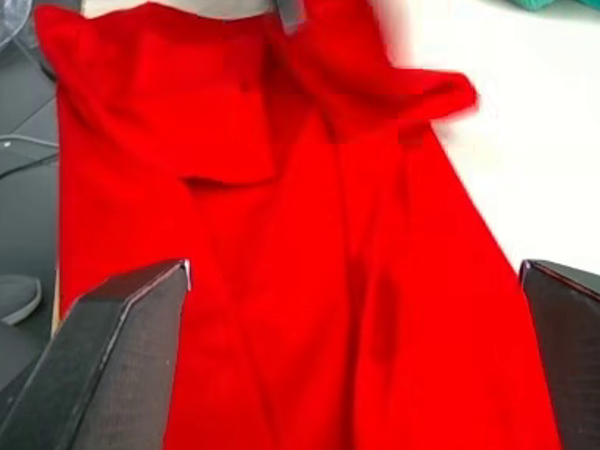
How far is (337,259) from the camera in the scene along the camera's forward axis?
0.241 m

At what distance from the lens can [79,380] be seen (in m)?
0.065

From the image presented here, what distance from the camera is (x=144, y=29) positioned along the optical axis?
0.351 m

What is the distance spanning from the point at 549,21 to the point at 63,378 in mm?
396

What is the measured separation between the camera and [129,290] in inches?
3.25

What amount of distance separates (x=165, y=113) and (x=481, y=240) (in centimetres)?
16.0

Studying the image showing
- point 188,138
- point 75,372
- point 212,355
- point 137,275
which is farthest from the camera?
point 188,138

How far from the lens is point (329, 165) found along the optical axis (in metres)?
0.275

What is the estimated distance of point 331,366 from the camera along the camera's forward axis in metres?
0.210

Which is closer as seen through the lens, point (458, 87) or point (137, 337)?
point (137, 337)

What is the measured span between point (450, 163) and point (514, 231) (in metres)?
0.043

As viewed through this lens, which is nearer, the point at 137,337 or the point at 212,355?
the point at 137,337

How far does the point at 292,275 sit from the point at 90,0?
0.863 feet

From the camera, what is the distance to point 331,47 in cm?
31.8

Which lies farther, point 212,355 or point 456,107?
point 456,107

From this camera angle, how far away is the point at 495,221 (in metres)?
0.261

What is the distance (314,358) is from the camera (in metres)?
0.212

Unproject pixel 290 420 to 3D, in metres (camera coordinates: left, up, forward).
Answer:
(0.003, -0.063, 0.197)

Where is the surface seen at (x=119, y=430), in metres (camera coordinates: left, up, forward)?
(0.020, -0.023, 0.070)

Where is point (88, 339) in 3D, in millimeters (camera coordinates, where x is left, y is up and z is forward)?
(24, -13, 71)

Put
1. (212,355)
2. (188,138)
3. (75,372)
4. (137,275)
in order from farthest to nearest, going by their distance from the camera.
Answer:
(188,138) > (212,355) > (137,275) > (75,372)

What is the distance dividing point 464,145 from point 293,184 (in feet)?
0.293

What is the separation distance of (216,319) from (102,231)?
64mm
